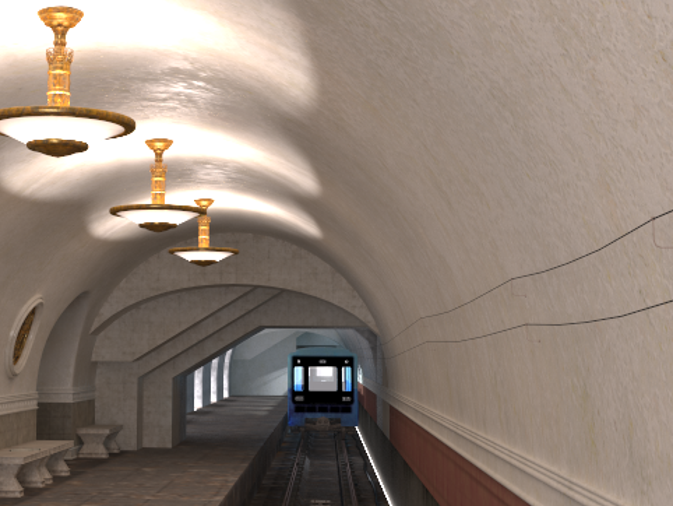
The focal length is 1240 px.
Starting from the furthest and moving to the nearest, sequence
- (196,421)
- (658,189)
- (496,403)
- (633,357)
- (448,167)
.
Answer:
(196,421), (496,403), (448,167), (633,357), (658,189)

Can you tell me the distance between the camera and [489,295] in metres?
7.54

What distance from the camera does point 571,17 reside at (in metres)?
3.55

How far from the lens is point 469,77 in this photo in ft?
16.5

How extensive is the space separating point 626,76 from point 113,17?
5.26 metres

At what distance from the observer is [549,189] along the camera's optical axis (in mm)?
4875

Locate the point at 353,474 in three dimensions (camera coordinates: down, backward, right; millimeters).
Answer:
(5212, -29541, 388)

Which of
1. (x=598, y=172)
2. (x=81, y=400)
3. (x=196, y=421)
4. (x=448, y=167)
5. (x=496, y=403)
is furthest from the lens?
(x=196, y=421)

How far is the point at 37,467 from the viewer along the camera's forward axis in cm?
1677

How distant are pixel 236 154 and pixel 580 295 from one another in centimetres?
839

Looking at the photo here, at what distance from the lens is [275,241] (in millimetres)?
22253

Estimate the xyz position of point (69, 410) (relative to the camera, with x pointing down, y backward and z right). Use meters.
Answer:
(2.75, -21.42, -4.67)

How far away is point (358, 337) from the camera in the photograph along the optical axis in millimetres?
34760

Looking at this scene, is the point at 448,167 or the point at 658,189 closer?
the point at 658,189

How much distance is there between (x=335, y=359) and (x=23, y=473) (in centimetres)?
2214

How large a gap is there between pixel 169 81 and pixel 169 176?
5.42 m

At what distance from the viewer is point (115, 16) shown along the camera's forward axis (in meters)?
8.00

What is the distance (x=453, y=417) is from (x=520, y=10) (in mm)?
7772

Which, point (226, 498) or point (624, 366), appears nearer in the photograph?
point (624, 366)

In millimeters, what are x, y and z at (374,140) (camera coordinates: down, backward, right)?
(-737, -8158, 248)

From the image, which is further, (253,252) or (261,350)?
(261,350)

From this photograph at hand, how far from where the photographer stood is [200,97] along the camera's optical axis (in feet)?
33.9

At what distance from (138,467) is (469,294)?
1263 centimetres
